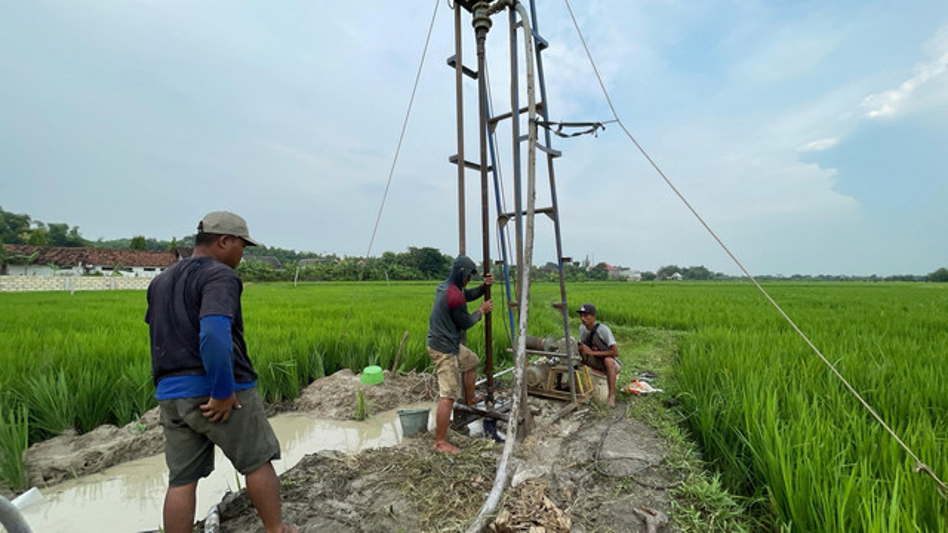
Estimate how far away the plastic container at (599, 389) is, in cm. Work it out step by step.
Opposite edges: (598, 372), (601, 403)
True size ≈ 32.3 cm
Size in the image = √((601 − 598)² + (403 − 372)²) = 31 px
Focal length ≈ 400 px
Distance = focal length × true size ÷ size in the image = 400 × 32.3 ÷ 31 = 416.8 cm
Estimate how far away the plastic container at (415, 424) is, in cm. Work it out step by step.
Opposite edges: (398, 417), (429, 417)
True size ≈ 27.3 cm
Size in the image = 429 − 398 = 31 px
Distance = focal length × true size ÷ size in the image = 400 × 27.3 ÷ 31 = 352.3 cm
